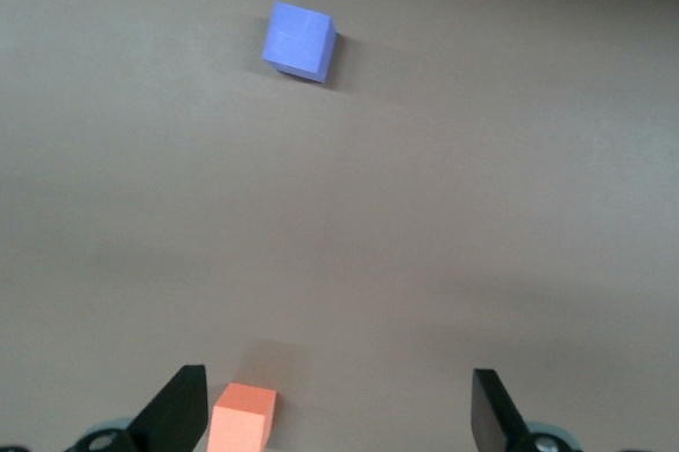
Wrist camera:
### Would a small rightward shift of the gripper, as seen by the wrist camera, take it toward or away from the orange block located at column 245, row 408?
away from

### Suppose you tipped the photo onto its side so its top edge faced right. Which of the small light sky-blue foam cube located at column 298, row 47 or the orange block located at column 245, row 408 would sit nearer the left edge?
the orange block

